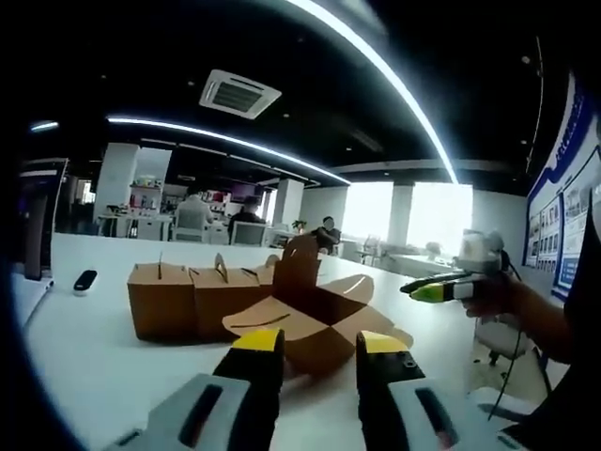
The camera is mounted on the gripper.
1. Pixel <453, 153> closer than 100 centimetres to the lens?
Nope
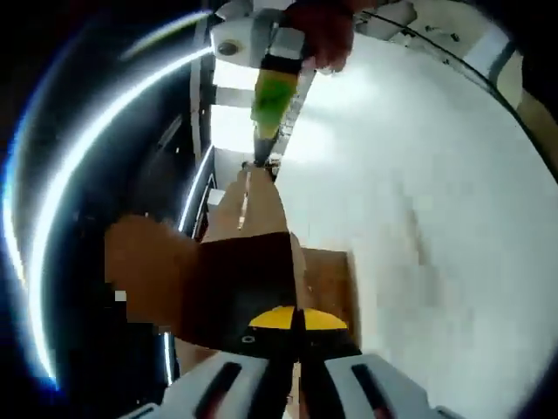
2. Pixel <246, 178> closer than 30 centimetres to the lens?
Yep
